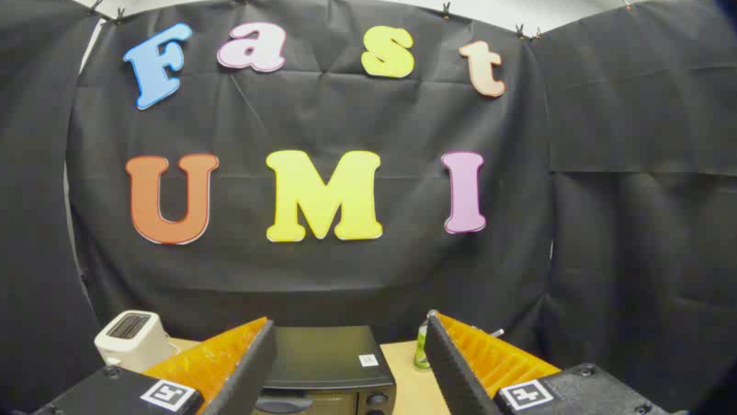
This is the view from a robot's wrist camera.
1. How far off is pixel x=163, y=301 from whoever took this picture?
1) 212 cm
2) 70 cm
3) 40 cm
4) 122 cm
2
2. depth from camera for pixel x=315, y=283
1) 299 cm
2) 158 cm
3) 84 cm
3
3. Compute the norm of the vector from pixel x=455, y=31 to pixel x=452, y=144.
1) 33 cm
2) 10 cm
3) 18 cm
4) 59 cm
4
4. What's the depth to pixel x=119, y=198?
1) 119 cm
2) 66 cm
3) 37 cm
2
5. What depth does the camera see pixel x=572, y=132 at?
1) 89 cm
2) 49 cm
1
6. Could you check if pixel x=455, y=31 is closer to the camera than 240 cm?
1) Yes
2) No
1
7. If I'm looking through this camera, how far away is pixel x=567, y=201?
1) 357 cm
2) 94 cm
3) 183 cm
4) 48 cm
2
